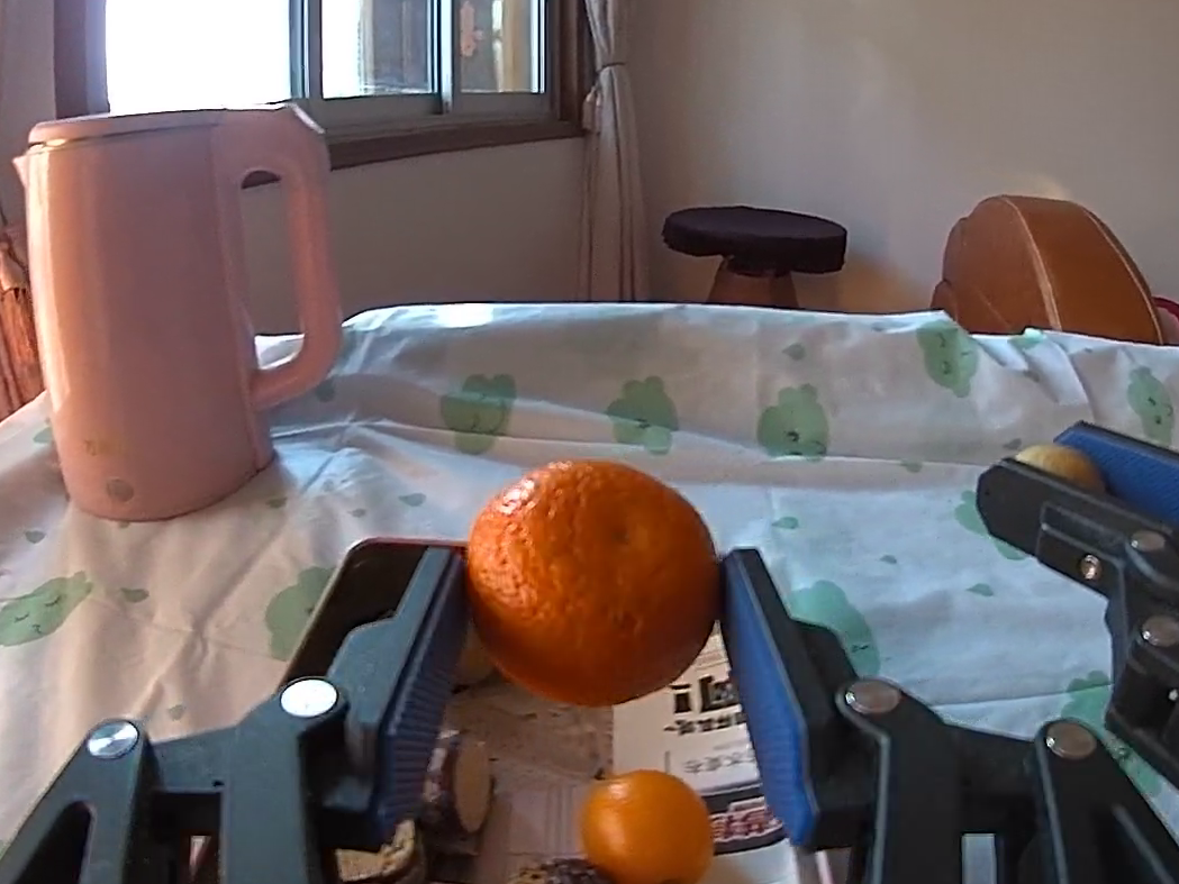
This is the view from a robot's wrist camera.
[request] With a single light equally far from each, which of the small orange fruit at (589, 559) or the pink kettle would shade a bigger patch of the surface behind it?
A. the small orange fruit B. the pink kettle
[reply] B
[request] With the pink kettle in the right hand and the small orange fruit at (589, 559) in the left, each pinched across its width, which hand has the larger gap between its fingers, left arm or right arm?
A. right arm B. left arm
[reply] A
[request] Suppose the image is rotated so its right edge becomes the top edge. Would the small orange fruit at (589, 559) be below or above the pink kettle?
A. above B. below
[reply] A
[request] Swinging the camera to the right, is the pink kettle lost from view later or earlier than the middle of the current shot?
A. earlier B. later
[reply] A
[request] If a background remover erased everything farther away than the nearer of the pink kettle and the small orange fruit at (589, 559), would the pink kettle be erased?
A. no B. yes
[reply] B
